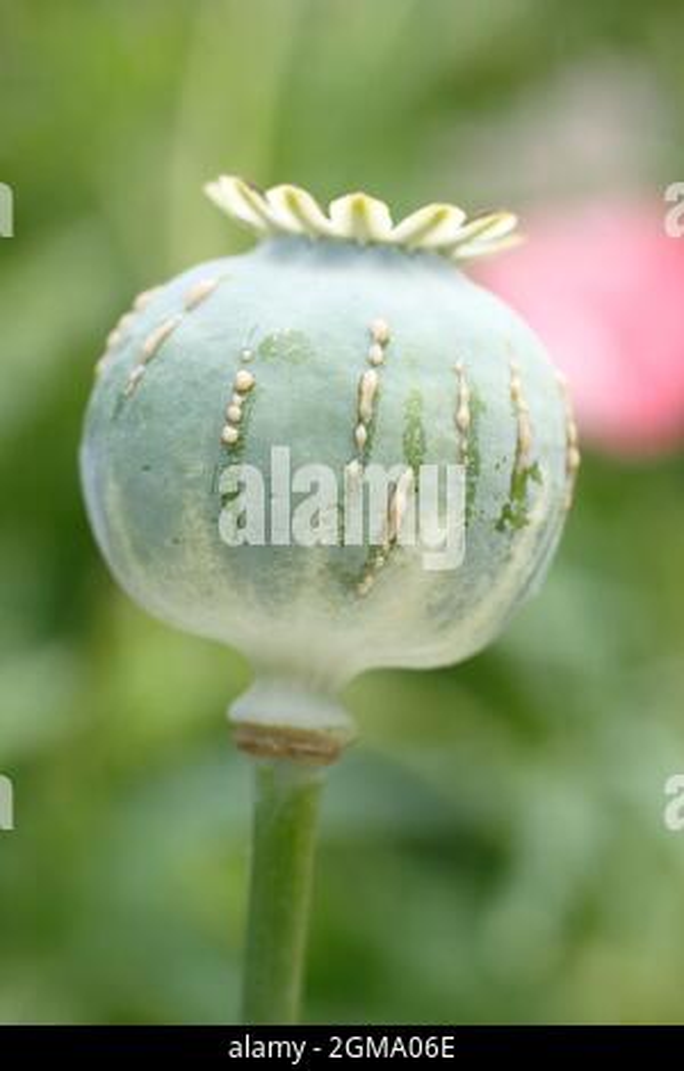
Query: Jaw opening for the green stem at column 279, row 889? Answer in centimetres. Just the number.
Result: 0.5
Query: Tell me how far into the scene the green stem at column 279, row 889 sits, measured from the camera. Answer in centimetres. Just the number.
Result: 32.3
